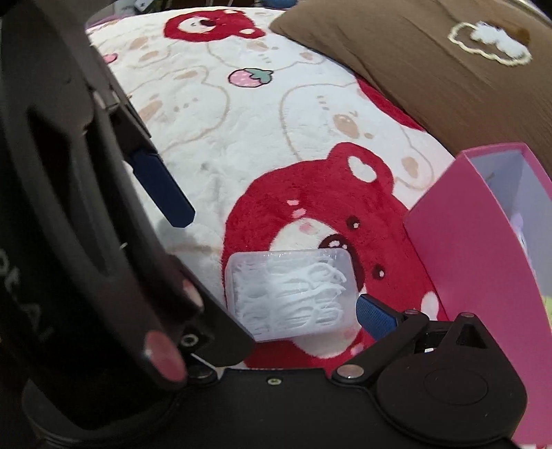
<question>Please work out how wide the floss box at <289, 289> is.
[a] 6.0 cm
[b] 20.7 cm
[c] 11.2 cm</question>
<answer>[a]</answer>
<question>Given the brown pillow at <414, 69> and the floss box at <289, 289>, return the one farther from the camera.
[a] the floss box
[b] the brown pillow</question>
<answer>[b]</answer>
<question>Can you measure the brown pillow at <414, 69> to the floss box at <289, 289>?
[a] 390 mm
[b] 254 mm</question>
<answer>[a]</answer>
